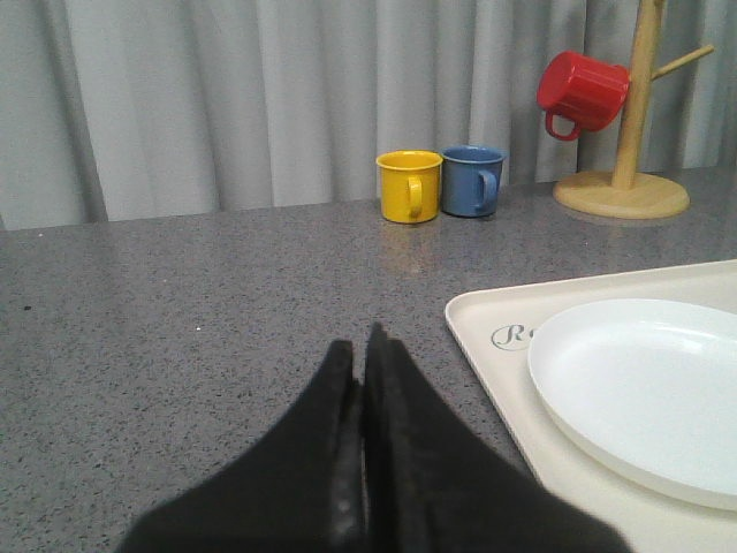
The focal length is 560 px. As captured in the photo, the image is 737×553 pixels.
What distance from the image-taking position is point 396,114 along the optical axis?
0.693 metres

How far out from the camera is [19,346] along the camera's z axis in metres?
0.441

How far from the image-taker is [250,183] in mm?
716

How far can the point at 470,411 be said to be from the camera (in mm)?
354

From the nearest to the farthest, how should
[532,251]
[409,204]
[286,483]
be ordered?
[286,483], [532,251], [409,204]

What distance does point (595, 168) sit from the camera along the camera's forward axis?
0.784 m

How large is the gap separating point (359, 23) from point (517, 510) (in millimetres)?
670

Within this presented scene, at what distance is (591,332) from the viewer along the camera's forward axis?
0.415 metres

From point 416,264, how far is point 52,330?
32.1 centimetres

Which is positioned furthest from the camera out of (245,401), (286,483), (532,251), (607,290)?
(532,251)

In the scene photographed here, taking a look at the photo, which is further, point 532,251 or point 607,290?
point 532,251

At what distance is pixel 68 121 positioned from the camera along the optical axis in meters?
0.653

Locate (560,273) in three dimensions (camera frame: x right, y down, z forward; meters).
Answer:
(0.177, 0.021, 0.525)

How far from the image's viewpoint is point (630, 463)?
286 millimetres

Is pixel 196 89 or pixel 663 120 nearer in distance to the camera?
pixel 196 89

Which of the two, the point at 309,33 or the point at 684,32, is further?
the point at 684,32

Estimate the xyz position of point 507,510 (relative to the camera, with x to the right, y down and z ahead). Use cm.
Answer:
(1.5, 2.8, 6.2)

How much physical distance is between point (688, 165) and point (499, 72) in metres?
0.323

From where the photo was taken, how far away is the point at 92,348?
17.10 inches

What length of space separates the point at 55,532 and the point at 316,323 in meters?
0.223

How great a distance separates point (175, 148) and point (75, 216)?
149mm

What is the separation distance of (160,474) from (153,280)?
259 mm

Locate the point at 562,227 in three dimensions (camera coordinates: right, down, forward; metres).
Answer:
(0.214, -0.026, 0.627)
